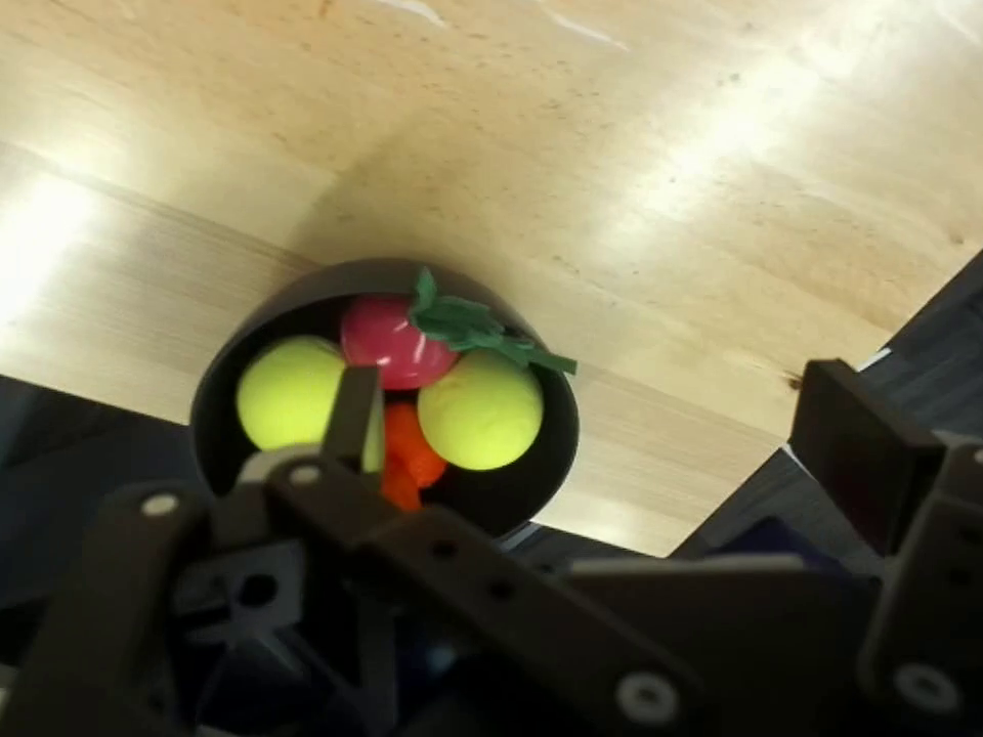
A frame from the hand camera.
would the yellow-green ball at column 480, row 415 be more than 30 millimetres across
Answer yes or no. Yes.
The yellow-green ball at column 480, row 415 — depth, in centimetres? Its depth is about 36.3 centimetres.
